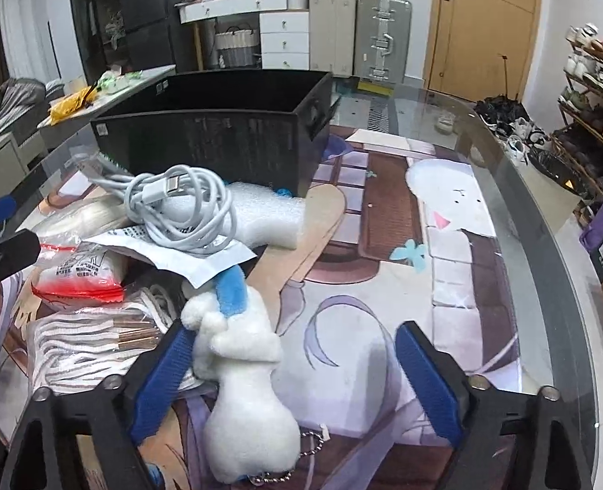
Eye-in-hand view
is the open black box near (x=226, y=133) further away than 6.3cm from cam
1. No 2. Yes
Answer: 2
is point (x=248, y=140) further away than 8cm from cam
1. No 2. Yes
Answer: 2
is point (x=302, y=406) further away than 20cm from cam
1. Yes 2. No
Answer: 2
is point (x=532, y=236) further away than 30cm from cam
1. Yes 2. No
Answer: 2
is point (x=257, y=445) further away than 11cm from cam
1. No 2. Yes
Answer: 1
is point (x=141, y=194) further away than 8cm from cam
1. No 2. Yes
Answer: 2
